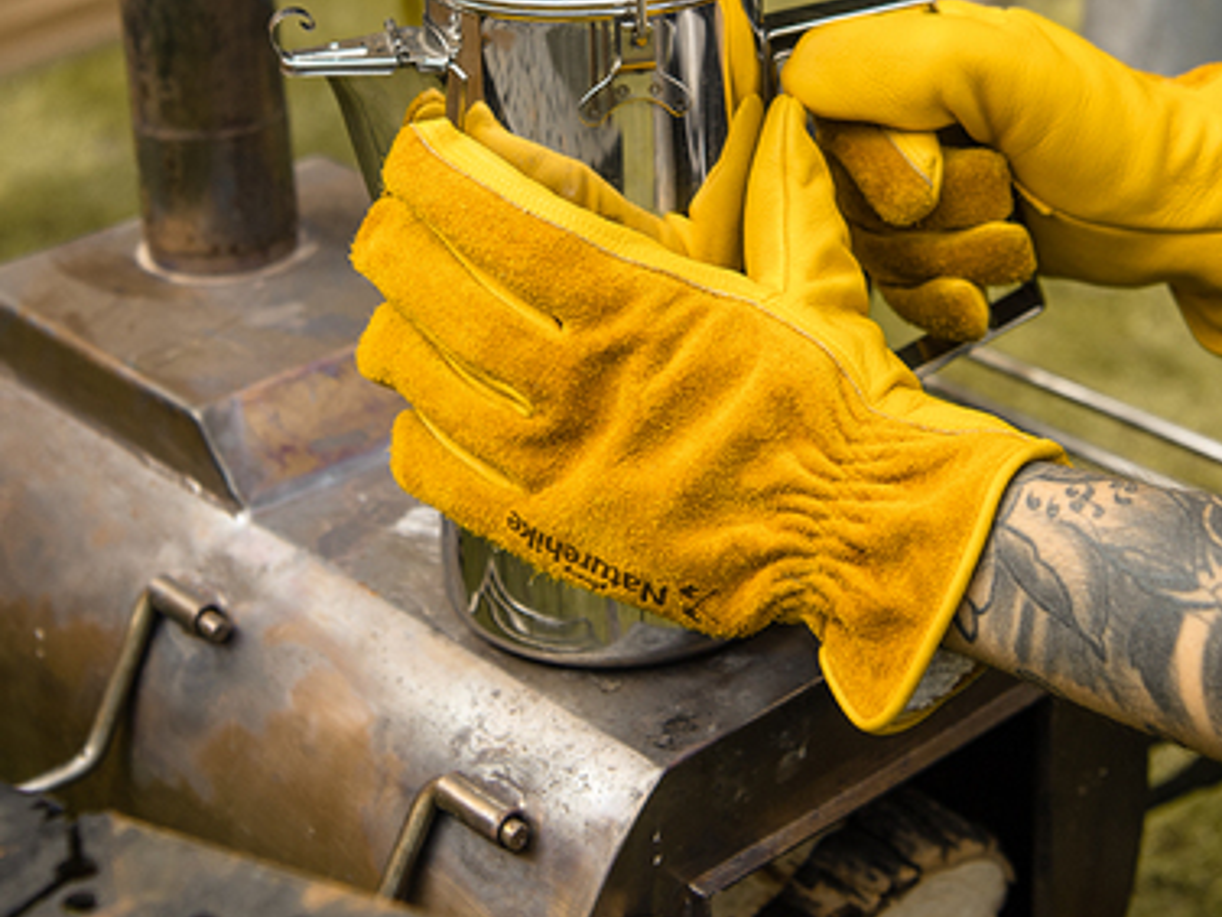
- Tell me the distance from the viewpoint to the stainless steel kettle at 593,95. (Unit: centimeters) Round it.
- 81 cm.
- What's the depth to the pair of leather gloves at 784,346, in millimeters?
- 792 mm.
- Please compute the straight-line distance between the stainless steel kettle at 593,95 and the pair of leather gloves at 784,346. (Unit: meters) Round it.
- 0.10 m.
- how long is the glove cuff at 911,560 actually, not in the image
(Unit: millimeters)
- 99 mm.
